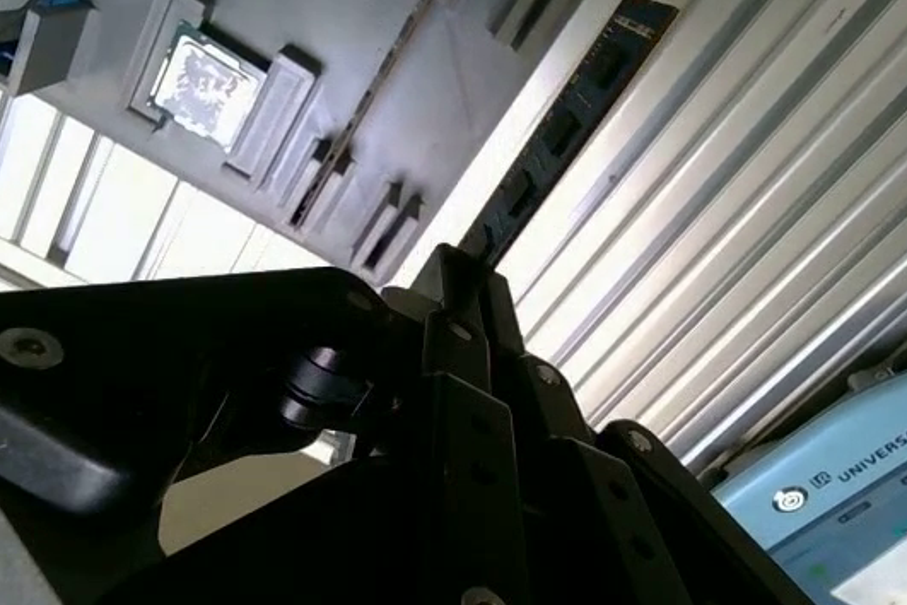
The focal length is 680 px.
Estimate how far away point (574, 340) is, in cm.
34.1
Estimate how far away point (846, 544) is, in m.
0.36
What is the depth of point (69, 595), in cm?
6.3
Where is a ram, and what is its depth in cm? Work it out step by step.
Position in the image: (576, 108)
Opposite edges: (477, 253), (652, 2)
Span in the image = √((652 - 477)² + (253 - 2)²) = 306 px
Real span ≈ 6.3 cm
Distance = focal length · real span / span in the image = 680 · 6.3 / 306 = 14.0 cm
